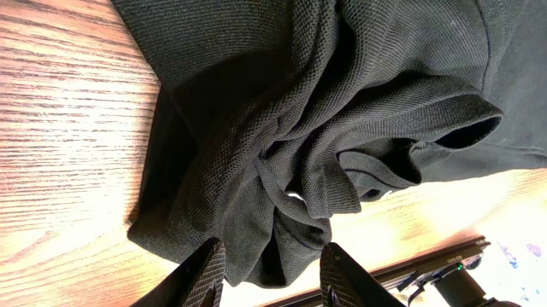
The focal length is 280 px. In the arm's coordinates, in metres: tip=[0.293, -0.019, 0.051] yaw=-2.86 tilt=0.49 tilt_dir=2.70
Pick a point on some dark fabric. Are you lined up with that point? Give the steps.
Dark fabric: pixel (335, 101)
Where the gripper would land: (242, 179)
Error right in the image ≈ 0.042 m
Error up in the image ≈ 0.029 m
Image right, in the arm's axes = (cos(yaw), sin(yaw)) = (cos(-2.86), sin(-2.86)) = (-0.961, -0.278)
Image up, in the arm's axes = (-sin(yaw), cos(yaw)) = (0.278, -0.961)
Move = error right · image right + error up · image up = 0.042 · (-0.961, -0.278) + 0.029 · (0.278, -0.961) = (-0.032, -0.040) m
Goal = tip + move = (0.293, -0.019) + (-0.032, -0.040) = (0.261, -0.059) m
Length of the move = √((-0.032)² + (-0.040)²) = 0.051 m
Lined up (within 0.02 m)? 0.051 ≥ 0.02, so no
